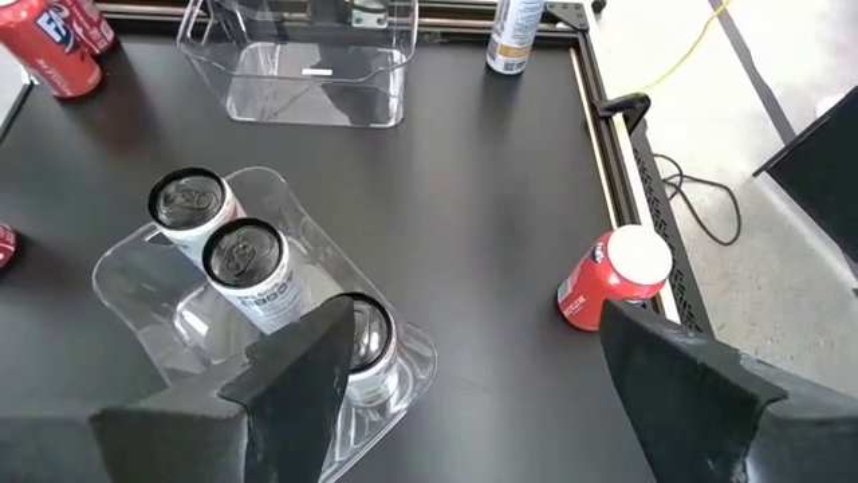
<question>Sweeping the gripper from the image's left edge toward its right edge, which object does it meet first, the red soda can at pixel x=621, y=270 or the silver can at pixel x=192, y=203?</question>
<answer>the silver can</answer>
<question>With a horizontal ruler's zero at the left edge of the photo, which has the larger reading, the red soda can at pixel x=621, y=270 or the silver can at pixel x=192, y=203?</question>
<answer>the red soda can</answer>
